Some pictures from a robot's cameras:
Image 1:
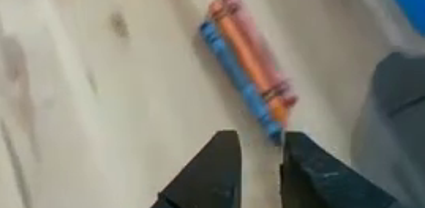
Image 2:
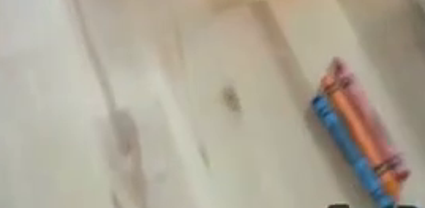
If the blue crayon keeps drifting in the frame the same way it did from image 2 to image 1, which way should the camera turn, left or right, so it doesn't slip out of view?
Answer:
Left
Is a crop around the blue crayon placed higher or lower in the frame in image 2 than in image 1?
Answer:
Lower
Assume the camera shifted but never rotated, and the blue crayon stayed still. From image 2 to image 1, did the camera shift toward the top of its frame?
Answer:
No
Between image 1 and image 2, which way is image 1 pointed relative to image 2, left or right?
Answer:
Right
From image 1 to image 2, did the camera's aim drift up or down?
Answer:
Up
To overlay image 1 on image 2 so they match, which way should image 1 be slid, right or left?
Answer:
Right
